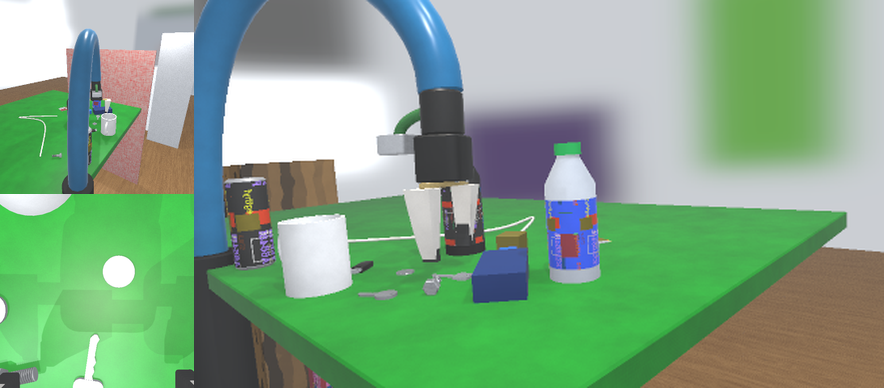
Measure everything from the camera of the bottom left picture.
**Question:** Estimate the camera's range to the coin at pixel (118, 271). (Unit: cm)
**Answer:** around 14.7 cm

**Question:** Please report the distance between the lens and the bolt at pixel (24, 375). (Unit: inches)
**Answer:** around 5.6 in

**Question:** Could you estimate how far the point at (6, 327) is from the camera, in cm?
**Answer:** around 15.3 cm

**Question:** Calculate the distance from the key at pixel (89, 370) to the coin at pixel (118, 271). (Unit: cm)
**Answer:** around 7.4 cm

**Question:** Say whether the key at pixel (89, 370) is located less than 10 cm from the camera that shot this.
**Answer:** no

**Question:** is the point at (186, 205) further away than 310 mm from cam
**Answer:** no

